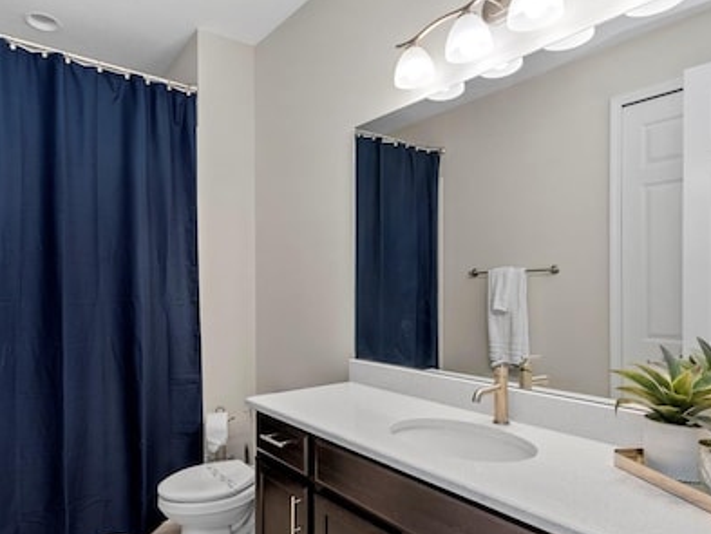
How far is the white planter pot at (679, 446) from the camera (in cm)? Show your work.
Endpoints: (642, 423), (708, 435)
Actual span: about 13.7 cm
Span in pixels = sqrt((708 - 642)^2 + (435 - 423)^2) = 67 px
Focal length: about 500 px
Depth = focal length * actual span / span in pixels = 500 * 13.7 / 67 = 102.2 cm
